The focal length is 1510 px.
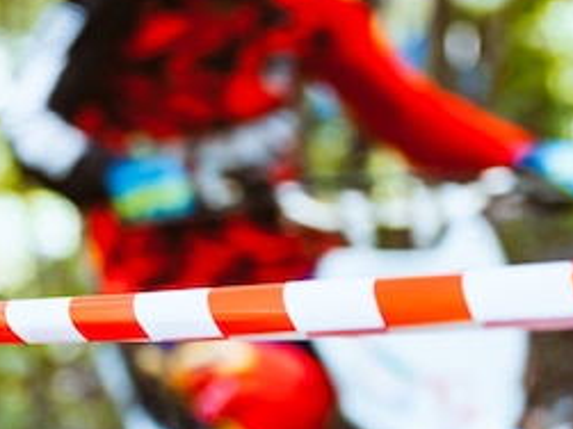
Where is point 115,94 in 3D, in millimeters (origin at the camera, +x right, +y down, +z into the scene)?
(-392, -274, 3454)

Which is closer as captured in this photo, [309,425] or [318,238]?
[309,425]

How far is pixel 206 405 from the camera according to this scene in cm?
288

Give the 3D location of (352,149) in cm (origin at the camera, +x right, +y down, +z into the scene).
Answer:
(28, -27, 645)

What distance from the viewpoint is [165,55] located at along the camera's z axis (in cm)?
344

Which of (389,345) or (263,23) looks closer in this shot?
(389,345)

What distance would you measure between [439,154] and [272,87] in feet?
1.44

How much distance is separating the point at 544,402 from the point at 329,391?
4197 mm

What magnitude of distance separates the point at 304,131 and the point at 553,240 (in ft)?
7.61

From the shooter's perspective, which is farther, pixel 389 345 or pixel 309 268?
pixel 309 268

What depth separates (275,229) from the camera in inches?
130

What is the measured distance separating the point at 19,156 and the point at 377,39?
3.35ft

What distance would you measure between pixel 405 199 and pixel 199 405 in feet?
1.85

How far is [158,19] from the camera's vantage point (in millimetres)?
3437

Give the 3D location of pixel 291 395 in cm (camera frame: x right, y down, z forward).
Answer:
(1, 34, 279)

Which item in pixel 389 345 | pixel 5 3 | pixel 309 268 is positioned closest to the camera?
pixel 389 345

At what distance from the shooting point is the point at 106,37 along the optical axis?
338cm

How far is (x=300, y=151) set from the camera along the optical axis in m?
5.35

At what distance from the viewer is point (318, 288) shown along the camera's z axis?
161 cm

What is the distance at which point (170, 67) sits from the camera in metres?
3.44

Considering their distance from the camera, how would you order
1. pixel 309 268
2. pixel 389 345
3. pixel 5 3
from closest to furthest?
pixel 389 345
pixel 309 268
pixel 5 3

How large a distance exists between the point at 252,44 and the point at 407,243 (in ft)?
2.00

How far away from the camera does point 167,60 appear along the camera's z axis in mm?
3440
